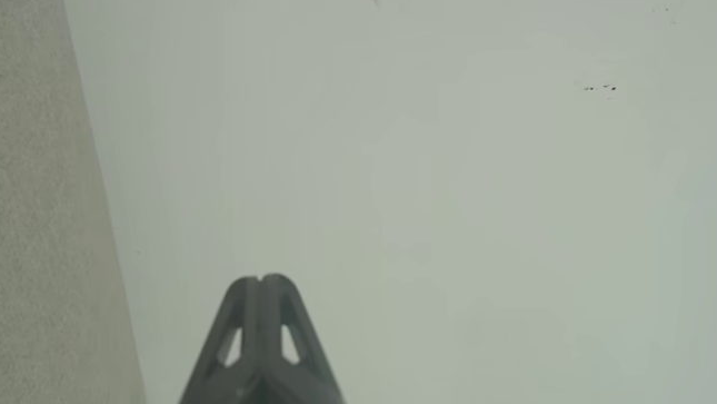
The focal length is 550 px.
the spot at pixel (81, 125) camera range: 0.344 metres
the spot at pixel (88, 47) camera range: 0.550 metres
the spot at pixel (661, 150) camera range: 0.692 metres
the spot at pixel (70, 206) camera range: 0.319 metres
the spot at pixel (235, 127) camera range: 0.613 metres
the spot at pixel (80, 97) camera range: 0.344 metres
